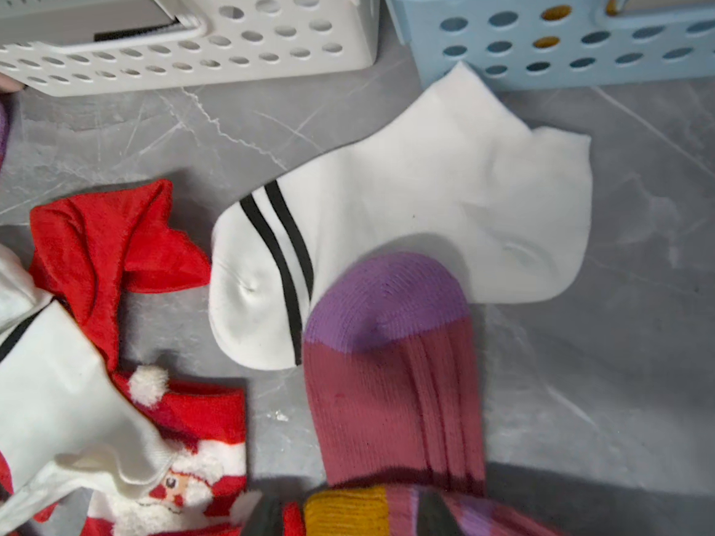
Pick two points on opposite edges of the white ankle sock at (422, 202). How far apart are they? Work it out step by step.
Physical span ≈ 16.6 cm
Opposite edges: (213, 258), (588, 159)
Span in the image = sqrt((588 - 213)^2 + (258 - 159)^2) = 388 px
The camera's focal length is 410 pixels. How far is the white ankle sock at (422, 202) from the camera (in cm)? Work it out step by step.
Depth = focal length * physical span / span in the image = 410 * 16.6 / 388 = 17.5 cm
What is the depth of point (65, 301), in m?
0.22
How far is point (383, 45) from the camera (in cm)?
19.4
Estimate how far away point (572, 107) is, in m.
0.17
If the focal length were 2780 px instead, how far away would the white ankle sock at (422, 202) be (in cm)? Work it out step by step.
Depth = focal length * physical span / span in the image = 2780 * 16.6 / 388 = 118.9 cm
